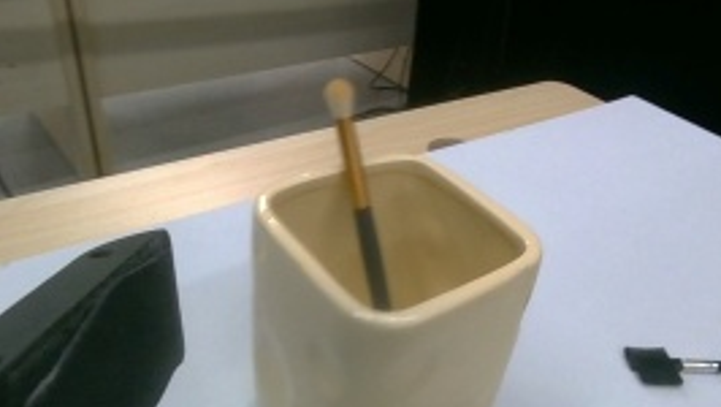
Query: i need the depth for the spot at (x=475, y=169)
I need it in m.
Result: Around 0.459 m.
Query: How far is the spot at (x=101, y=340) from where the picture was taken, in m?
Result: Around 0.070 m.
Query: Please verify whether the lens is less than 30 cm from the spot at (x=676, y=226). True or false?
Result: false
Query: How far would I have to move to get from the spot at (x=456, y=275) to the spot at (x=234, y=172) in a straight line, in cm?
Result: Looks like 26.2 cm.
